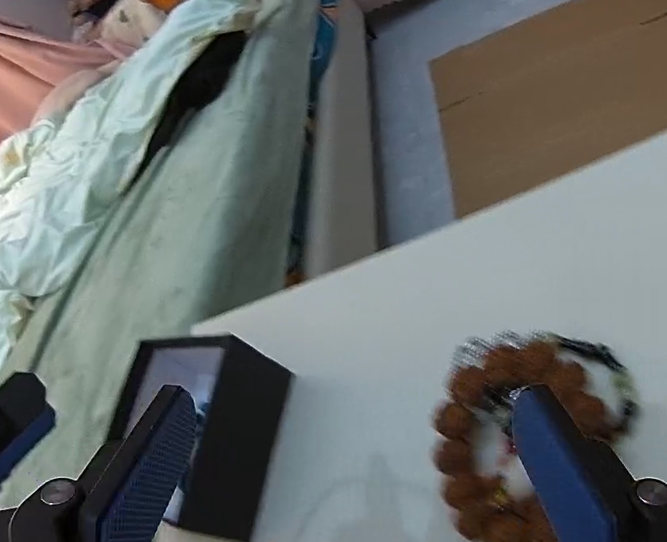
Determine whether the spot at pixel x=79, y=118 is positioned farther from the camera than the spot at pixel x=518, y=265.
yes
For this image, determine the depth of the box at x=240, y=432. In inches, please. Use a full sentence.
Along the camera's viewing axis, the box at x=240, y=432 is 10.5 in out.
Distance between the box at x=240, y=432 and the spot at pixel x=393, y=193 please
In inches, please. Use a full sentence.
The segment joining the box at x=240, y=432 and the spot at pixel x=393, y=193 has a length of 33.1 in.
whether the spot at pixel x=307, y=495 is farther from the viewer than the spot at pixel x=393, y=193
no
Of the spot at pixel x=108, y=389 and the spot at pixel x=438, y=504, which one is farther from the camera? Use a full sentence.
Out of the spot at pixel x=438, y=504 and the spot at pixel x=108, y=389, the one further from the camera is the spot at pixel x=108, y=389.
